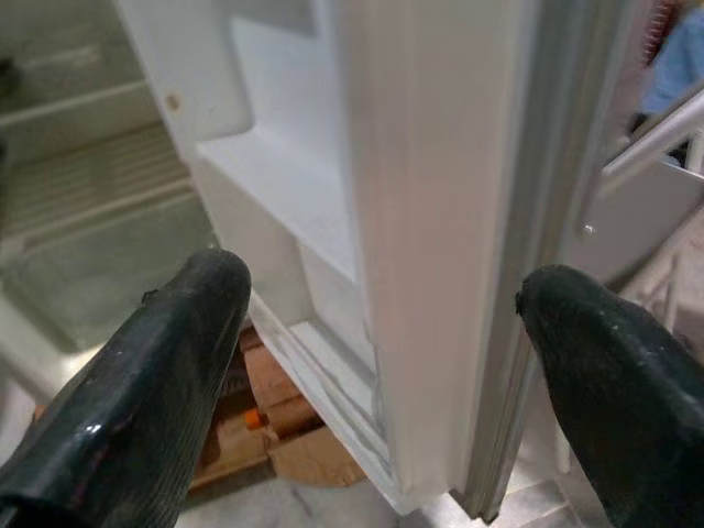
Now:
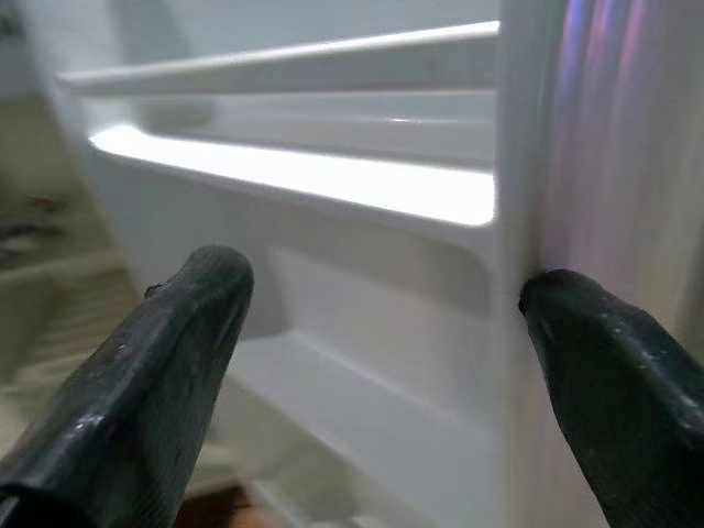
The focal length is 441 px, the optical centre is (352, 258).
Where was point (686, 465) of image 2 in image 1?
on the gripper
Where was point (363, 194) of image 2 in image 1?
out of view
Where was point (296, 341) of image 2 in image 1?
[315, 117]
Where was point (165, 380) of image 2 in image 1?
on the gripper
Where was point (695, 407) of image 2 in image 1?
on the gripper
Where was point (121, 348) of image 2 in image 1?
on the gripper
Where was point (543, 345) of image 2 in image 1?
on the gripper
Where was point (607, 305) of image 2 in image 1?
on the gripper
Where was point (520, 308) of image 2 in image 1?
on the gripper
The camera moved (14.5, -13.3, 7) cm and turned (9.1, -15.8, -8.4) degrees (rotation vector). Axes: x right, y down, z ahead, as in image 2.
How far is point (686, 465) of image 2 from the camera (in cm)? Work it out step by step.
Match in image 1: it moves with the camera, so can't triangulate
Estimated depth ≈ 5.5 cm
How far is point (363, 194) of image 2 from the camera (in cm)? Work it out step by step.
Match in image 1: out of view, so can't triangulate
Estimated depth ≈ 14.4 cm
